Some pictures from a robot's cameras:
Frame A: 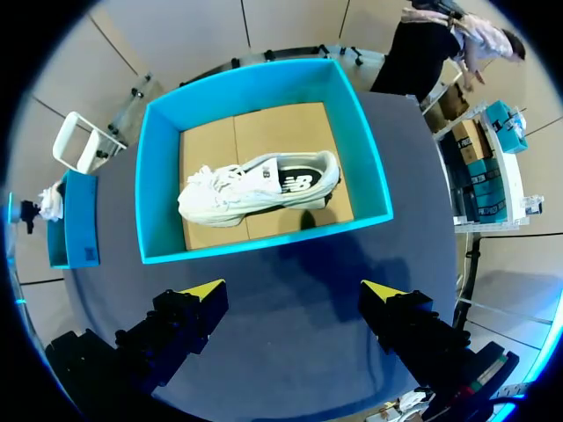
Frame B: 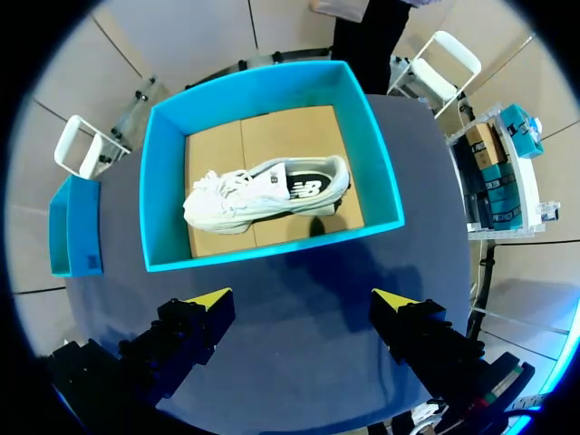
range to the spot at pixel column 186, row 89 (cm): 111
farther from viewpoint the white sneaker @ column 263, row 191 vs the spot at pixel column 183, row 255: spot at pixel column 183, row 255
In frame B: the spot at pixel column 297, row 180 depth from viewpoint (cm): 32
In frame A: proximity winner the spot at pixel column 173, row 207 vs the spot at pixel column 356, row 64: spot at pixel column 173, row 207
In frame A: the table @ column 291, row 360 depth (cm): 33
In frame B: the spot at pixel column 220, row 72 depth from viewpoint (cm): 122
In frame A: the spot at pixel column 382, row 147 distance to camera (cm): 38
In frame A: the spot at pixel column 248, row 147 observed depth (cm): 36
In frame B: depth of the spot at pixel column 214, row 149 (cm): 36
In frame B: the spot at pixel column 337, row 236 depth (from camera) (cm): 22
